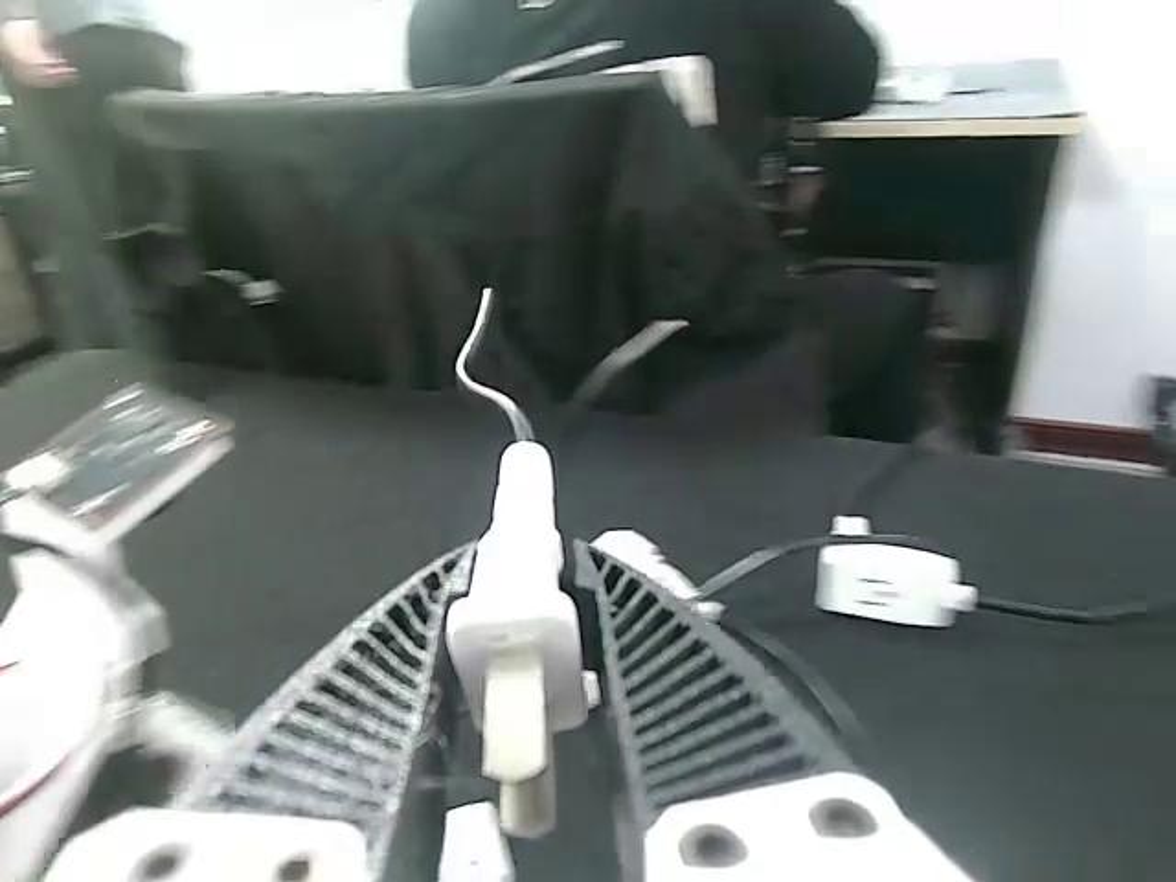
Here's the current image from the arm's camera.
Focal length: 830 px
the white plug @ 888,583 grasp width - 3.3 cm
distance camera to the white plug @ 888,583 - 35.4 cm
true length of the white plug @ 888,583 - 6.8 cm
